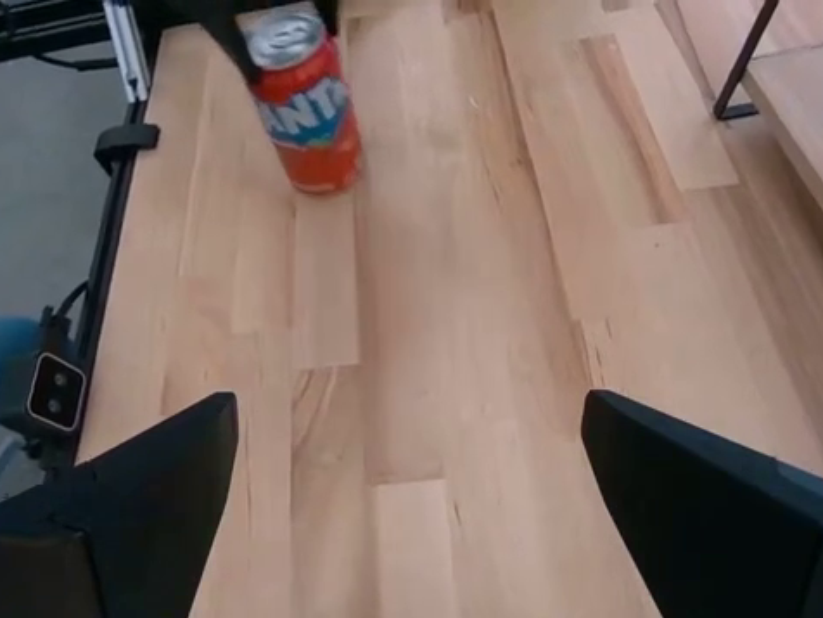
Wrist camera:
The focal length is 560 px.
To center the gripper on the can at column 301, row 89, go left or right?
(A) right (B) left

B

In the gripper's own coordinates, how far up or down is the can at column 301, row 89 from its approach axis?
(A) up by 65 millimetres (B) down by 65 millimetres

A

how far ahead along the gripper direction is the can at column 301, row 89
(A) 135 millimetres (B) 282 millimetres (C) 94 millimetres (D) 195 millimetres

B

